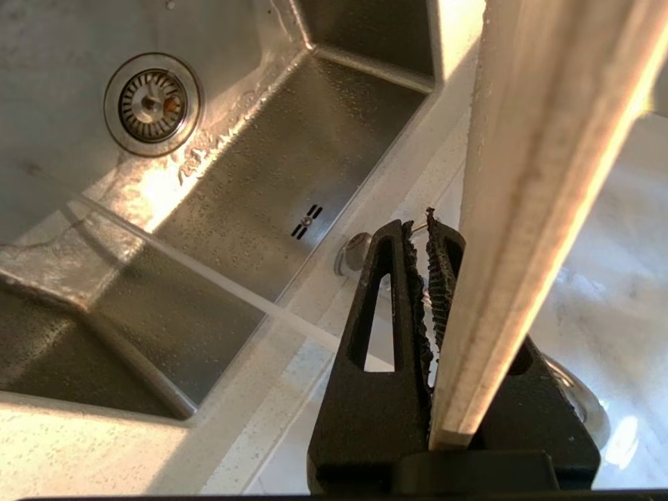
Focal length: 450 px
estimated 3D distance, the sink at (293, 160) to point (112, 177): 8in
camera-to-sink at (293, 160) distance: 23in
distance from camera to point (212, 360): 20in
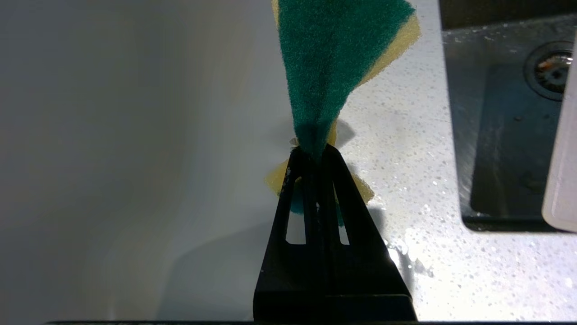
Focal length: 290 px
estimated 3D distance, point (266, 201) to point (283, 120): 4in
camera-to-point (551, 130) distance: 13in
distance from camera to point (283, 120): 15in
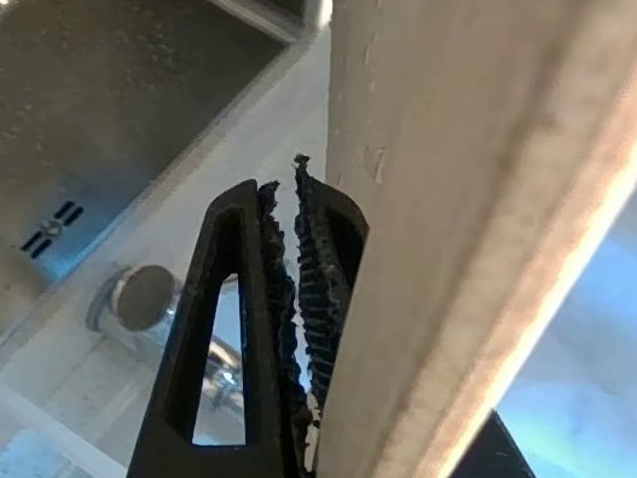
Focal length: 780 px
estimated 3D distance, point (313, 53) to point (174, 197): 7in
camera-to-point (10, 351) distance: 19in
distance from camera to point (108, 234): 21in
